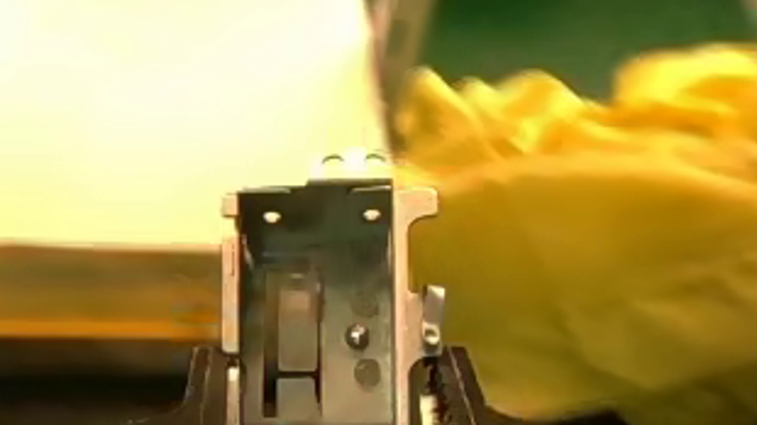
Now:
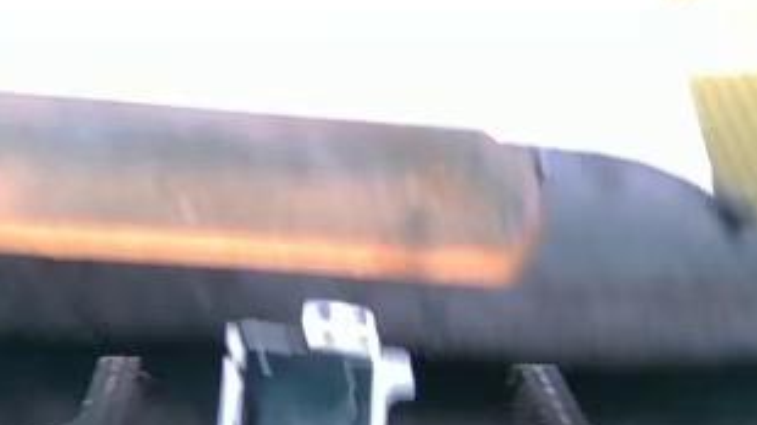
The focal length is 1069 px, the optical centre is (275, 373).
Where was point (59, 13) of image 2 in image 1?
[9, 194]
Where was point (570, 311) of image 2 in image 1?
hidden
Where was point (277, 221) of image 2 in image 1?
[121, 311]
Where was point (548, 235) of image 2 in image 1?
hidden
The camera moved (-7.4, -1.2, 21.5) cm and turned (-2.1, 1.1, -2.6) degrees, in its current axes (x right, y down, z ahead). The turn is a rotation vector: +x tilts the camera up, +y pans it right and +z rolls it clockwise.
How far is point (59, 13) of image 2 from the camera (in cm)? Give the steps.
Same point in image 1: (9, 194)
Lens distortion: small
With the camera's turn undone = (9, 194) rotated by (2.1, -1.1, 2.6) degrees = (-5, 140)
Shift in y = 140 − 13 = 127 px
Pixels from centre = 140 − 373 = -233 px
Depth = (focal length × move down − pixels from centre × move ahead) / shift = (1069 × (-1.2) − (-233) × 21.5) / 127 = (-1282.8 − (-5009.5)) / 127 = 3726.7 / 127 = 29.3 cm
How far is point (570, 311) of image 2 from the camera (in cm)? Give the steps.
Same point in image 1: hidden, so can't triangulate
Estimated depth ≈ 23.7 cm
